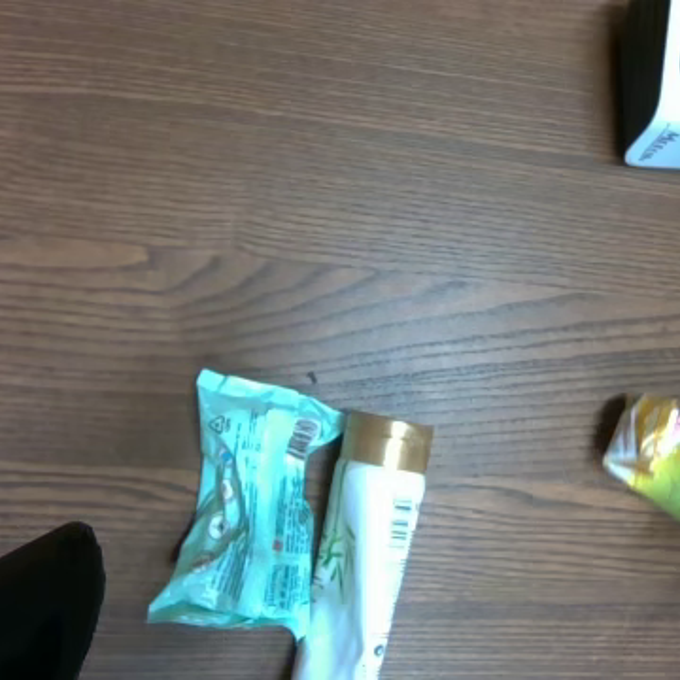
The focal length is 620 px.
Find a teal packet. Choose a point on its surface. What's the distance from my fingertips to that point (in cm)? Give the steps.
Where the fingertips would meet: at (408, 558), depth ~ 9.5 cm
Teal packet: at (237, 586), depth ~ 30.4 cm
Ahead = object depth - fingertip depth = 30.4 - 9.5 = 20.9 cm
Right of the fingertips ~ -8.8 cm
Down from the fingertips ~ 8.8 cm
Distance = sqrt(ahead**2 + right**2 + down**2) = sqrt(20.9**2 + (-8.8)**2 + 8.8**2) = 24.3 cm
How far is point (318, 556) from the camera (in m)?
0.32
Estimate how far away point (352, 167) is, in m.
0.37
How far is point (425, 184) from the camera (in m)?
0.38
